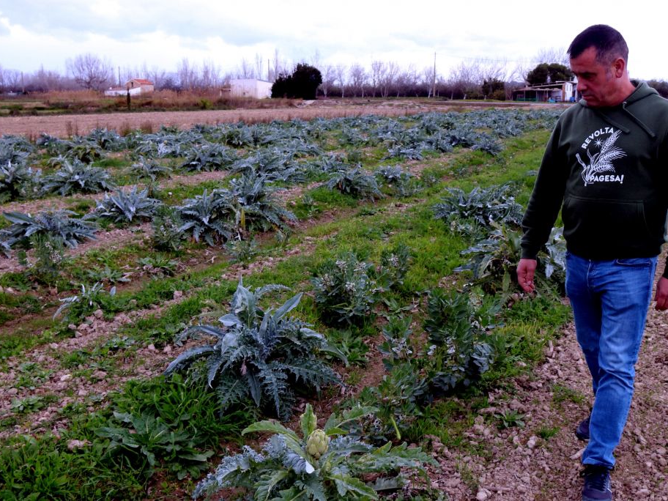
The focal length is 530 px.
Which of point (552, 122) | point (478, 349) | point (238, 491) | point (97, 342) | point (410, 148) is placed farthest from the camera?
point (552, 122)

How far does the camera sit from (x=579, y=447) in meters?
3.43

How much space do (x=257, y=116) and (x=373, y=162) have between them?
2113 cm

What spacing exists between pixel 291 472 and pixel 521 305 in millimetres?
3731

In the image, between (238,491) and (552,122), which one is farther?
(552,122)

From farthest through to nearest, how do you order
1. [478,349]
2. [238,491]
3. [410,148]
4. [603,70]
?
[410,148], [478,349], [238,491], [603,70]

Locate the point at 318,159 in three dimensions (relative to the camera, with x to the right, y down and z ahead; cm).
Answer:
(-36, -231, 1364)

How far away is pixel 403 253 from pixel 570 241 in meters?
3.03

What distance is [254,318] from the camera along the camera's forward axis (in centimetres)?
419

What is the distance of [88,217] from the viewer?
8.41m

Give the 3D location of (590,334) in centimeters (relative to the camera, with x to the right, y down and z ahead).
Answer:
(151, 49, 304)

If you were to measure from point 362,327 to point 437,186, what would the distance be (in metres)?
7.06

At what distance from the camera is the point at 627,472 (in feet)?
10.5

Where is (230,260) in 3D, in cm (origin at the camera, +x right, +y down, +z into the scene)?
(-133, 13, 706)

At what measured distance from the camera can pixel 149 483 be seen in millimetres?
3306

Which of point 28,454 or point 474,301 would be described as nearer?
point 28,454

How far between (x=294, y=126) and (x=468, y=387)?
20.5 m

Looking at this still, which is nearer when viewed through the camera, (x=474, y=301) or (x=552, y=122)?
(x=474, y=301)

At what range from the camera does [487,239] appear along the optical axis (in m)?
6.57

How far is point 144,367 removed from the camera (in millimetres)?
4436

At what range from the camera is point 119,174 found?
38.4 feet

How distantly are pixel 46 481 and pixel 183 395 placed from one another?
0.92 m

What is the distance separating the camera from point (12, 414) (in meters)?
3.85
